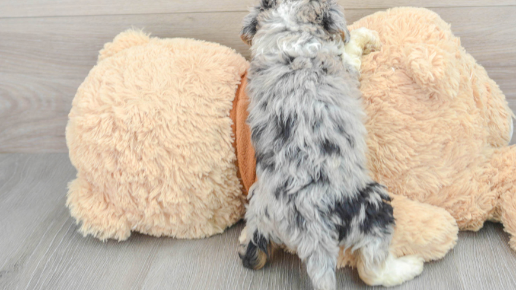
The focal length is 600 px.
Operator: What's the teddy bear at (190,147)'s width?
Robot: 0.261 metres
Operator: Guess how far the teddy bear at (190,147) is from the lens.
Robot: 0.782 metres
